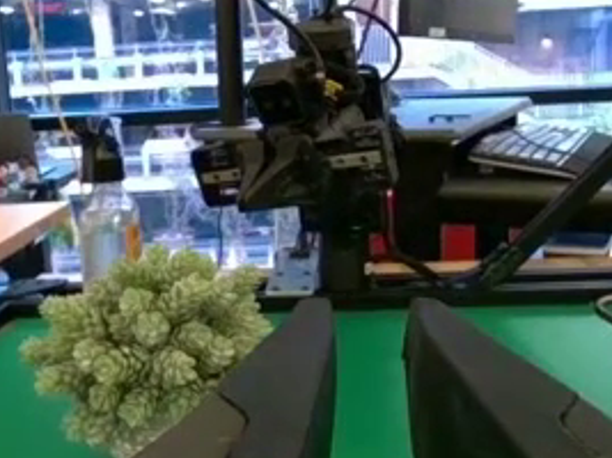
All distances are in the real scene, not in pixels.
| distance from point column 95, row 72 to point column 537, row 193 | 2.72 metres |
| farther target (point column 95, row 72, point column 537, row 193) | Point column 95, row 72 |
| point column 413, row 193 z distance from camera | 1.10 metres |
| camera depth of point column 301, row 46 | 0.66 metres |
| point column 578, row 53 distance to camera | 3.44 metres |
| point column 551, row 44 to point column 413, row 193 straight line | 2.64 metres |
